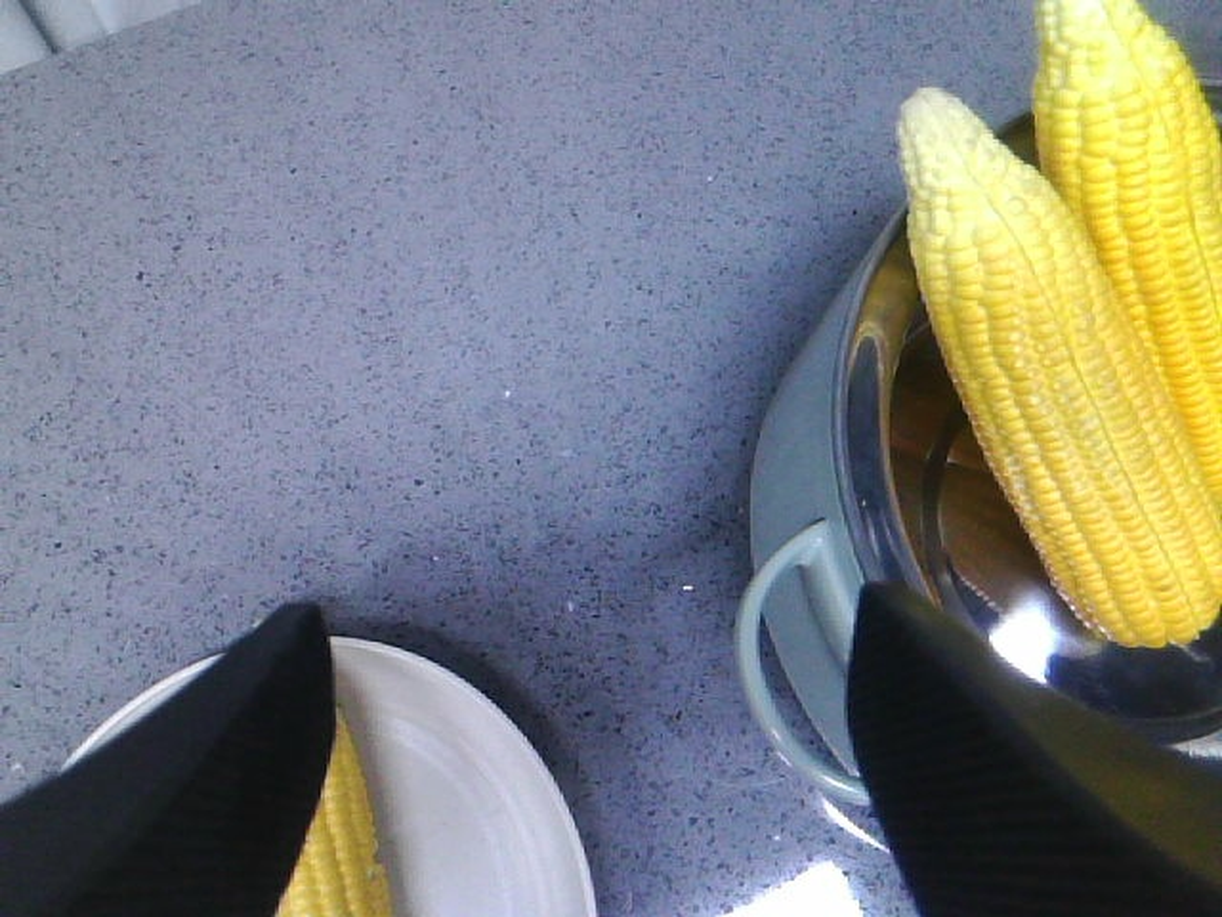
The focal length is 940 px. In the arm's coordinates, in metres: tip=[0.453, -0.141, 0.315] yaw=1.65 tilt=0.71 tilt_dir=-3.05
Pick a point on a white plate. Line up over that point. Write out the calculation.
White plate: pixel (478, 831)
Going straight down, the gripper lands at: (577, 716)
Gap right in the image ≈ -0.034 m
Gap up in the image ≈ -0.039 m
Image right, in the arm's axes = (cos(yaw), sin(yaw)) = (cos(1.65), sin(1.65)) = (-0.079, 0.997)
Image up, in the arm's axes = (-sin(yaw), cos(yaw)) = (-0.997, -0.079)
Move = gap right × image right + gap up × image up = -0.034 × (-0.079, 0.997) + (-0.039) × (-0.997, -0.079) = (0.042, -0.031) m
New position = tip + move = (0.453, -0.141) + (0.042, -0.031) = (0.495, -0.172) m
Length of the move = √(0.042² + (-0.031)²) = 0.052 m
Lined up already (within 0.02 m)? 0.052 ≥ 0.02, so no
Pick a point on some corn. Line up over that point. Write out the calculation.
Corn: pixel (1079, 430)
Going straight down, the gripper lands at: (577, 716)
Gap right in the image ≈ 0.134 m
Gap up in the image ≈ 0.072 m
Image right, in the arm's axes = (cos(yaw), sin(yaw)) = (cos(1.65), sin(1.65)) = (-0.079, 0.997)
Image up, in the arm's axes = (-sin(yaw), cos(yaw)) = (-0.997, -0.079)
Move = gap right × image right + gap up × image up = 0.134 × (-0.079, 0.997) + 0.072 × (-0.997, -0.079) = (-0.082, 0.128) m
New position = tip + move = (0.453, -0.141) + (-0.082, 0.128) = (0.371, -0.013) m
Length of the move = √((-0.082)² + 0.128²) = 0.152 m
Lined up already (within 0.02 m)? 0.152 ≥ 0.02, so no
